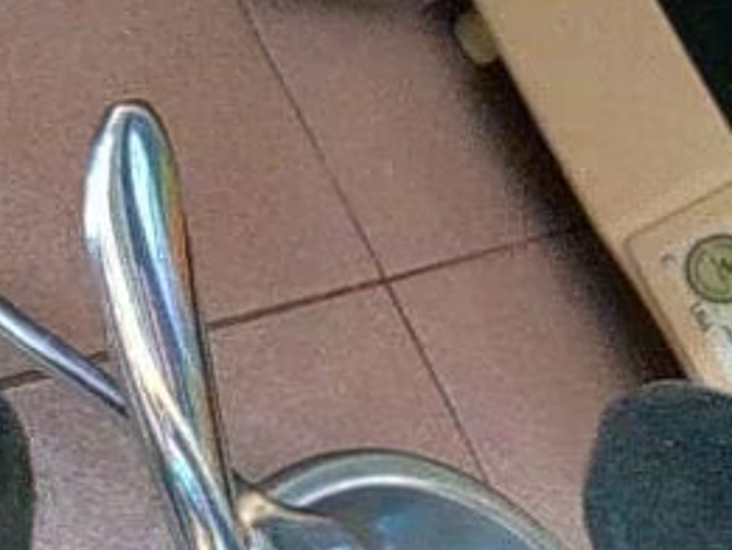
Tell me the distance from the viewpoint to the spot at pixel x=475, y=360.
Estimated at 291 millimeters.
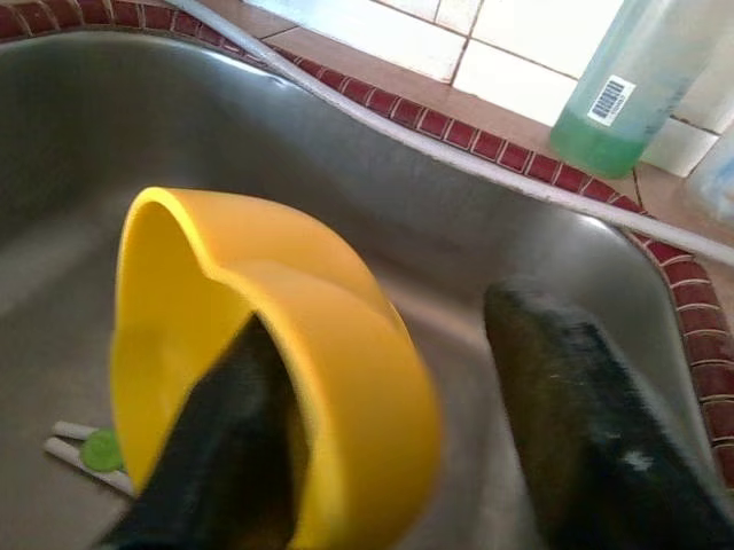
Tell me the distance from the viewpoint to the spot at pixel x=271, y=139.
Estimated at 313 millimeters.
